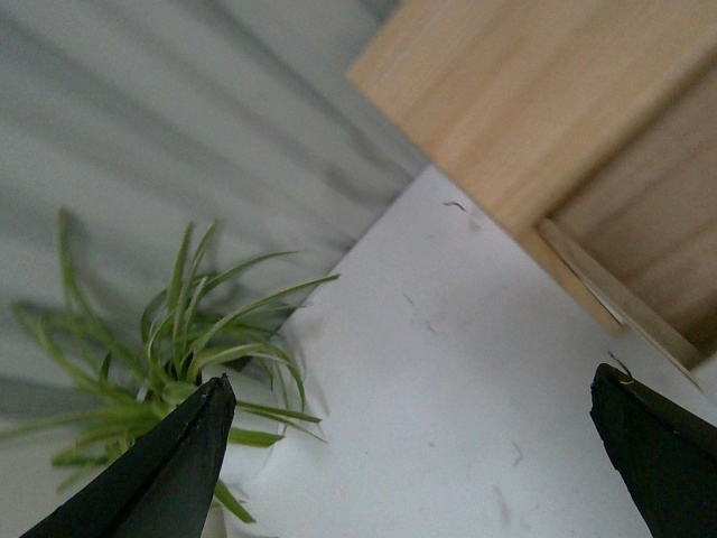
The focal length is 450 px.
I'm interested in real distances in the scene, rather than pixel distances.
- How far apart, point to point, are pixel (453,123) and pixel (506,225)? A rough figure will do.
- Around 89 mm
- Check whether the distance from the camera to pixel (506,225) exceeds 400 mm.
- No
- If you measured from the camera, would pixel (425,500) or pixel (453,123) be closer?
- Pixel (453,123)
- For this image, determine the depth of pixel (166,288). A rough figure will do.
- Around 540 mm
- Of pixel (550,203) and pixel (651,209), which is a longer way from the camera?
- Pixel (651,209)
- Pixel (217,274) is how far from the camera? A rough figure will do.
- Around 547 mm
